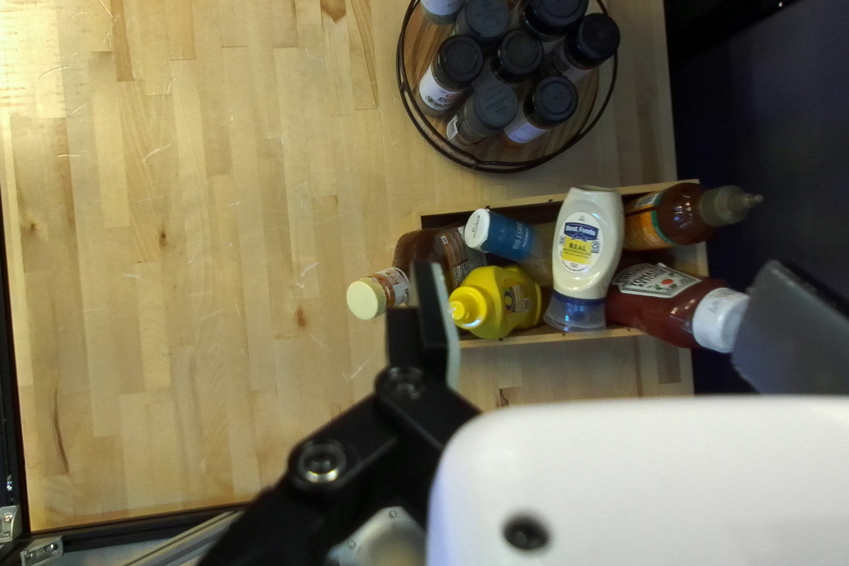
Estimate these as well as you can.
**If you counted objects on each side of the photo's vertical midline, which side's count, right or left, would leave out the mayonnaise bottle at <589, 220>?**
left

**If the jar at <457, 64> started tipping sideways toward the mayonnaise bottle at <589, 220>, which side of the jar, right or left as the camera sees it, would need a brace?**
right

**Reading the picture as a north-up map, is the mayonnaise bottle at <589, 220> further north than the jar?**
no

